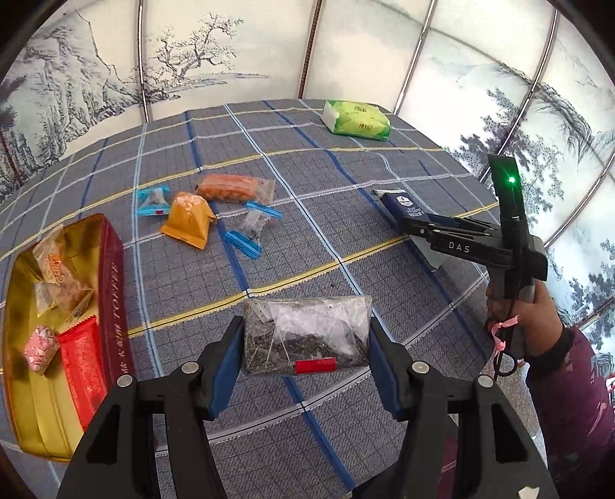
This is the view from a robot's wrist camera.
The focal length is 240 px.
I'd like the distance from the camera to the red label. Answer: ~94 millimeters
